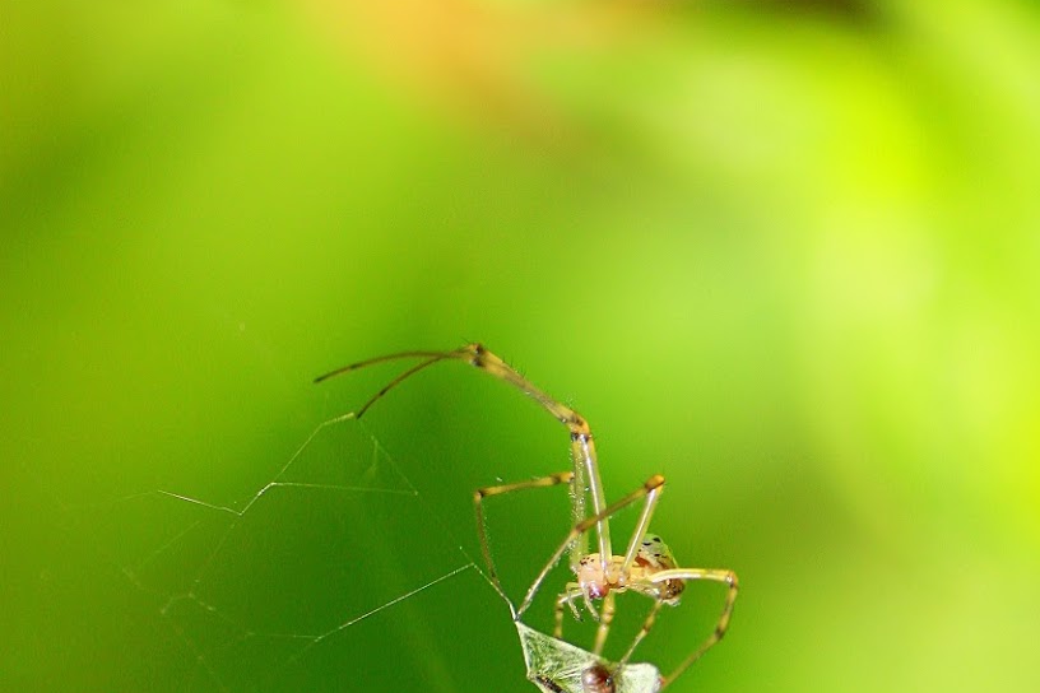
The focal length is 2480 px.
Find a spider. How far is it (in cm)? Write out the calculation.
Position in the image: (588, 517)
Edge pixels: (412, 349), (705, 651)
Size in pixels = √((705 - 412)² + (651 - 349)²) = 421 px
Actual size ≈ 2.0 cm
Depth = focal length × actual size / size in pixels = 2480 × 2.0 / 421 = 11.8 cm
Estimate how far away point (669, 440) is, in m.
0.139
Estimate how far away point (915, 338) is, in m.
0.118
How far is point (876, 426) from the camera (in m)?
0.119
